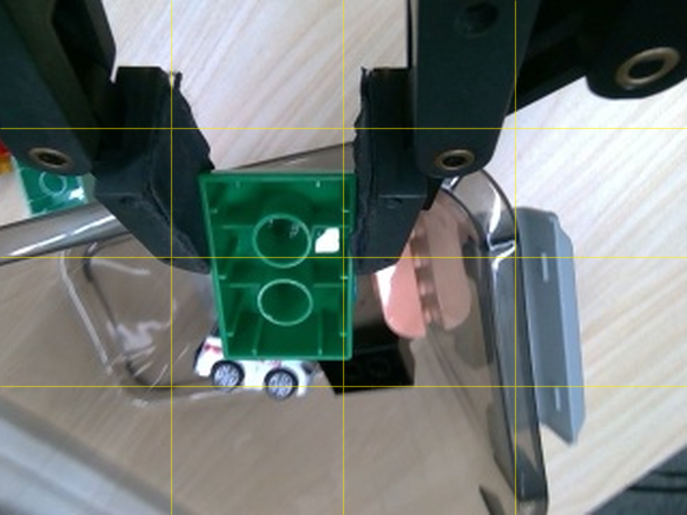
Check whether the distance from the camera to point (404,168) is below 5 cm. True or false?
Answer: False
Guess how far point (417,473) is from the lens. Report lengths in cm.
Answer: 32.1 cm
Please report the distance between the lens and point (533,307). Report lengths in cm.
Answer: 16.4 cm
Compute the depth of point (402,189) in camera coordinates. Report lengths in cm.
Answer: 7.4 cm
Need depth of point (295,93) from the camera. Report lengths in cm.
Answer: 23.7 cm
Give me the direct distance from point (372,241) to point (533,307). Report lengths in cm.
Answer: 9.8 cm
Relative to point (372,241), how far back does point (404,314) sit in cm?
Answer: 15.1 cm
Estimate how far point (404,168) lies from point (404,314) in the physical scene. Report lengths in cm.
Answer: 17.2 cm
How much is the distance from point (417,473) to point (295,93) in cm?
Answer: 25.8 cm
